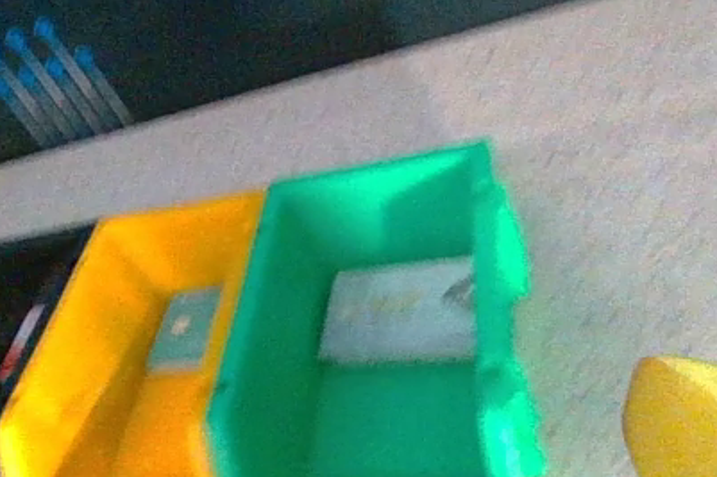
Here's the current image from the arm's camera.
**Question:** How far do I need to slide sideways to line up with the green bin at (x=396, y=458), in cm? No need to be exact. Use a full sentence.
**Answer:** I need to move sideways to line up with the green bin at (x=396, y=458), and the move is 6 cm to the right.

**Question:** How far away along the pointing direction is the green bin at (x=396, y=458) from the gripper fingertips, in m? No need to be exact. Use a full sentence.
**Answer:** The axial distance from the jaws to the green bin at (x=396, y=458) is 0.15 m.

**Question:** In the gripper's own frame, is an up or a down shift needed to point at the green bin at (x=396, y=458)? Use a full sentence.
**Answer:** In the gripper's frame, pointing straight at the green bin at (x=396, y=458) requires the gripper to move down.

